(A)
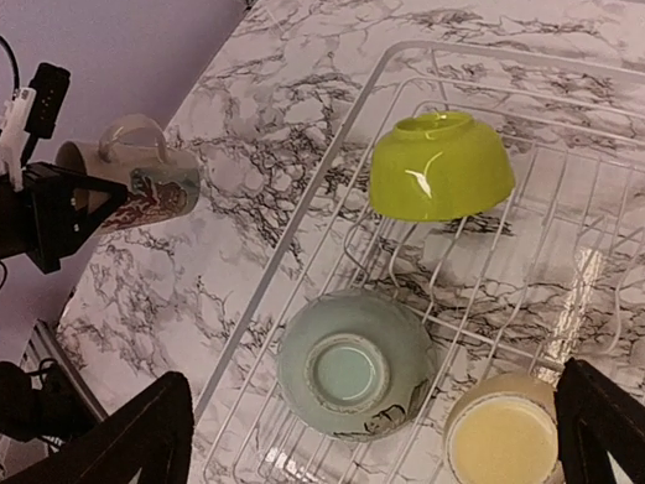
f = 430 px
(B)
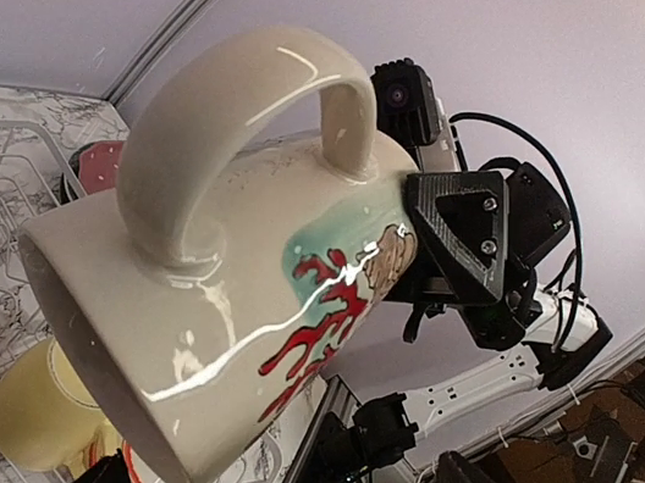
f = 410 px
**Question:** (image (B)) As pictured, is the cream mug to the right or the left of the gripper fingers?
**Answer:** left

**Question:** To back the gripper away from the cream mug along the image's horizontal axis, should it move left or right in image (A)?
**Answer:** right

